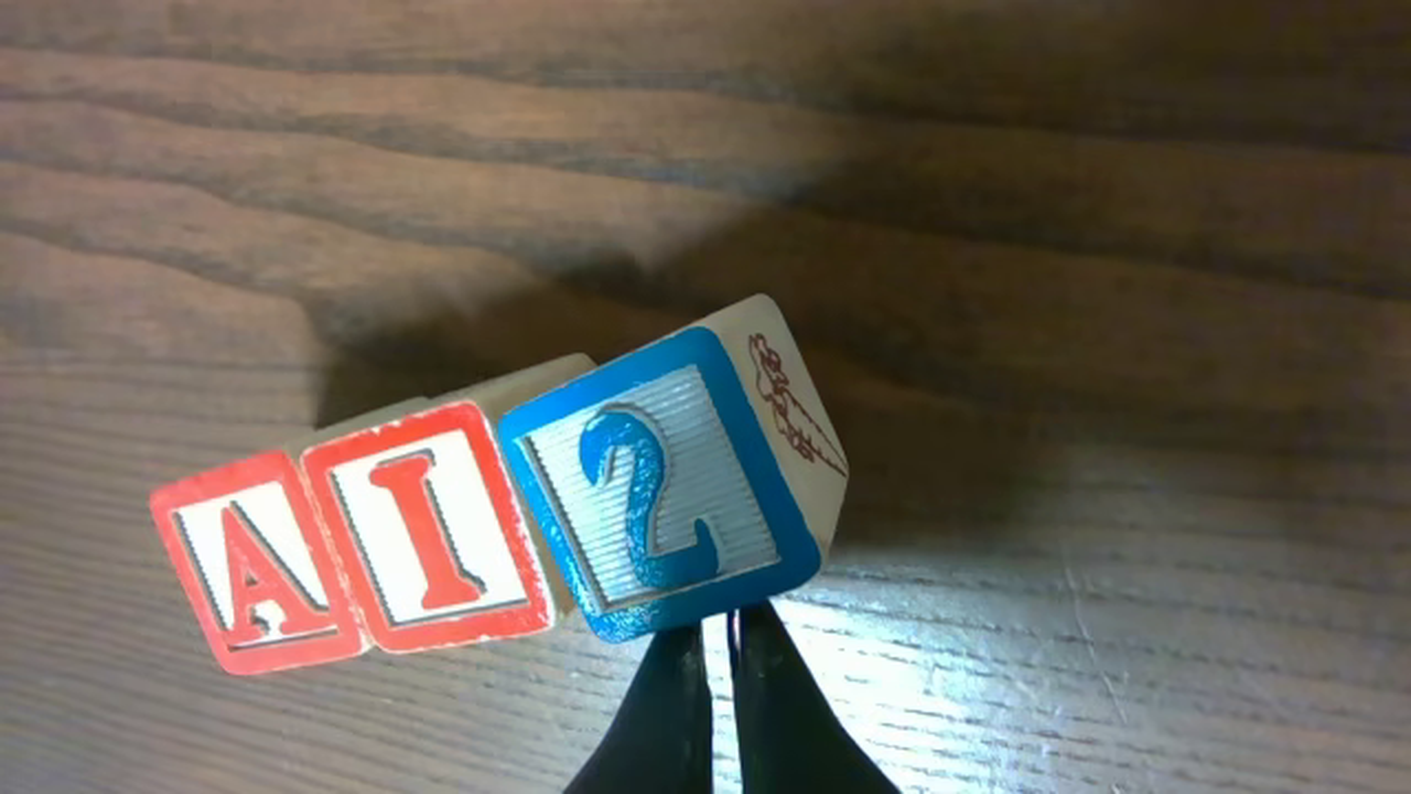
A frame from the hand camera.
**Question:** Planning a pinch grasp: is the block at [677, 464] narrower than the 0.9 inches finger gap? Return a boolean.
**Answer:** False

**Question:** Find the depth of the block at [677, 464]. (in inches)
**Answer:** About 3 inches.

